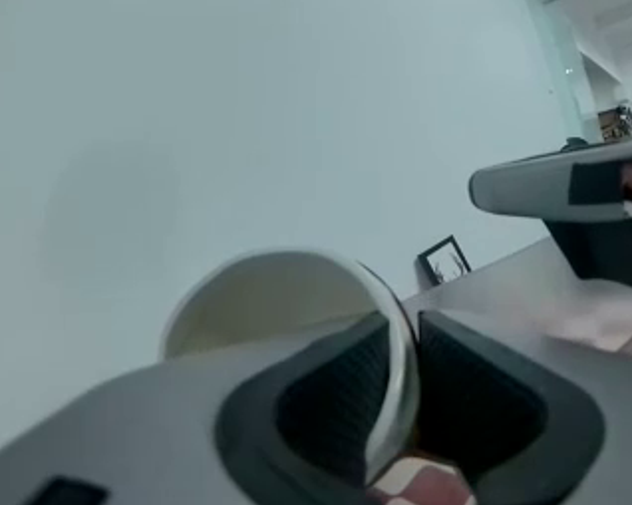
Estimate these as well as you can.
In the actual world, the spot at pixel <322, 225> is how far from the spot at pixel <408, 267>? 0.227 metres
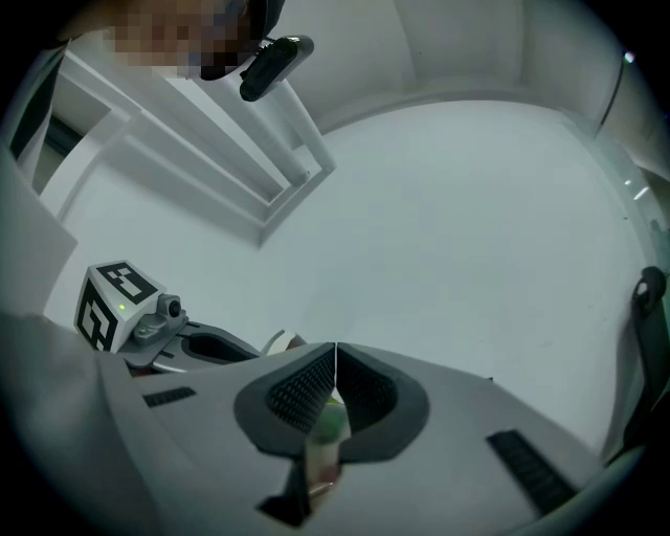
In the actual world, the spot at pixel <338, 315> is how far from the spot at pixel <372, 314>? 0.117 metres
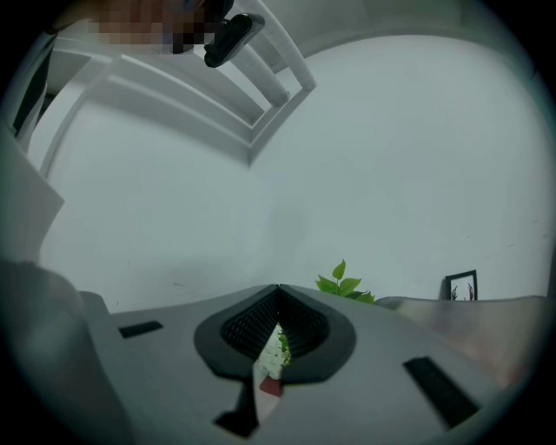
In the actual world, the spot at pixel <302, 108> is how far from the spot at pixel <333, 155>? 0.361 metres
